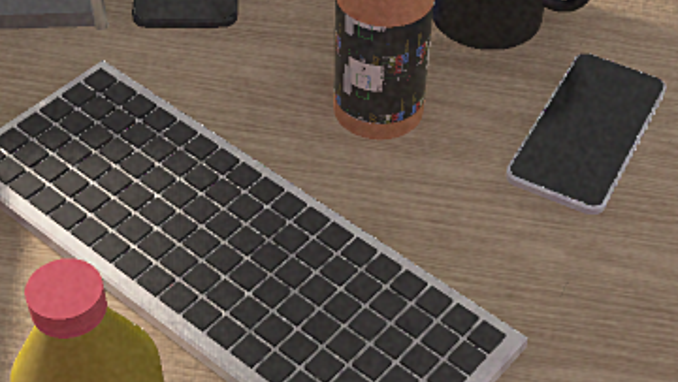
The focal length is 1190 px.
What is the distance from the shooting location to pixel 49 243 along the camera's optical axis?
73.1 centimetres

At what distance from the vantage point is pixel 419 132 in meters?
0.809

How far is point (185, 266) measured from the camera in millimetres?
706

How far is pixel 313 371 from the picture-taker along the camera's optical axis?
65.7 cm

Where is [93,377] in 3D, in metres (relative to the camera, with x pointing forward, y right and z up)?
(0.483, -0.099, -0.076)

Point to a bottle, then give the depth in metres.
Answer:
[383, 21], 0.728 metres

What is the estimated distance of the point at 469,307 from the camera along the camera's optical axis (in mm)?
693

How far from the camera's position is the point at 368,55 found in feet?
2.461

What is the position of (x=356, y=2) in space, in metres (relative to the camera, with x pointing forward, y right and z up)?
(0.725, 0.011, 0.114)

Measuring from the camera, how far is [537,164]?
779 mm

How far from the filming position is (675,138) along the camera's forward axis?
810mm
